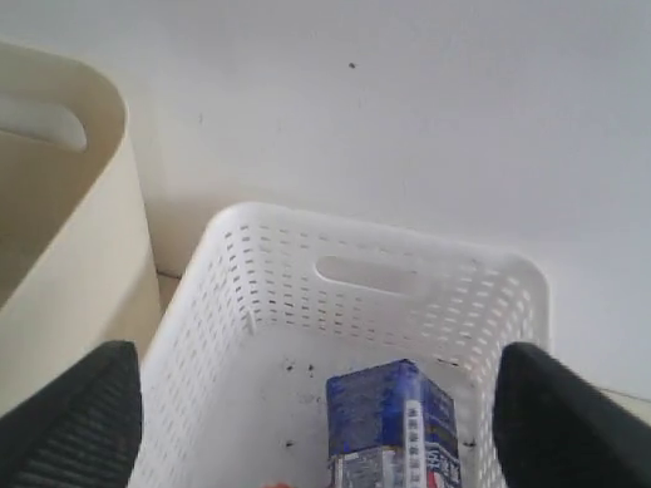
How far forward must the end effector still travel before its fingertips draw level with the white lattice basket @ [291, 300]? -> Approx. 180 millimetres.
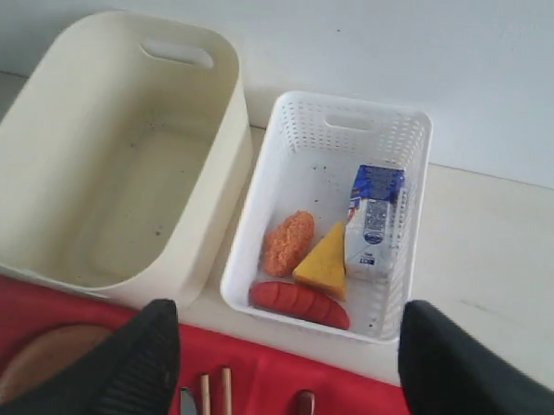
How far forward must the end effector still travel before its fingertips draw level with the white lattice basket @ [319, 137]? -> Approx. 379 millimetres.
